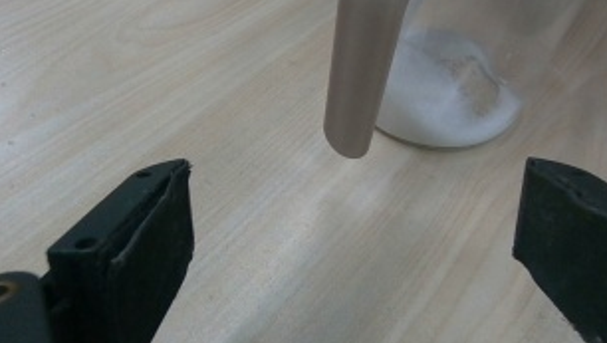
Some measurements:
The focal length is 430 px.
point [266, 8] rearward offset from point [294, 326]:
97 millimetres
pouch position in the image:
pouch not visible
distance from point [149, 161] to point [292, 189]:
58 millimetres
